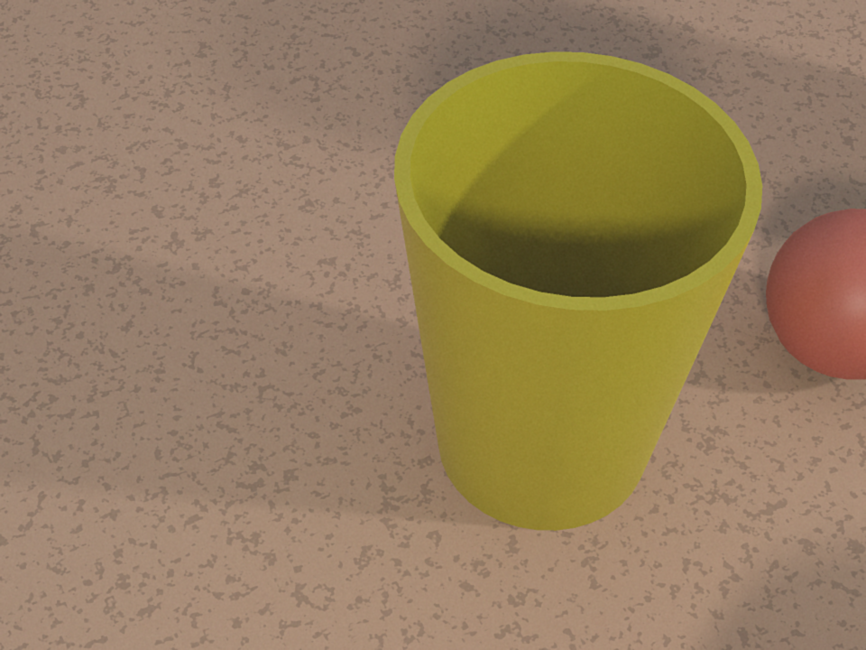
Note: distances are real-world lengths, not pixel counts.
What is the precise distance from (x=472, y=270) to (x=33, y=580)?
0.127 metres

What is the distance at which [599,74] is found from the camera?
305mm

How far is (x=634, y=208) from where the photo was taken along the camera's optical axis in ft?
1.056

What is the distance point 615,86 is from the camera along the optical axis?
0.305 metres

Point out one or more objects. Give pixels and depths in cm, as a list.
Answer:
- cup (571, 222): 33.1 cm

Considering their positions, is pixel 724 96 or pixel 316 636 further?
pixel 724 96

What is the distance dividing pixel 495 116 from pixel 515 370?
0.058m

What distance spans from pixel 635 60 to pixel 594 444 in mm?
172

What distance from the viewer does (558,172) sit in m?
0.322

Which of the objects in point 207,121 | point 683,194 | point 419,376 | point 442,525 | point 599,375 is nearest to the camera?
point 599,375

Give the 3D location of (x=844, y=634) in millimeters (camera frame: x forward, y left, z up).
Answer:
(319, -88, -66)

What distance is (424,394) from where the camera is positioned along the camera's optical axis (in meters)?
0.358

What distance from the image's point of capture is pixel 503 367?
0.282 m

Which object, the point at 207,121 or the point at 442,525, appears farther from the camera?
the point at 207,121

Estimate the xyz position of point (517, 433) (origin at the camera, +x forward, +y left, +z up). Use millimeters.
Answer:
(301, -17, -22)

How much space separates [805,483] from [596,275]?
68 millimetres

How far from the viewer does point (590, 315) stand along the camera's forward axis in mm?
262

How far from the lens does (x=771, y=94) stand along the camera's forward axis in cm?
43.1
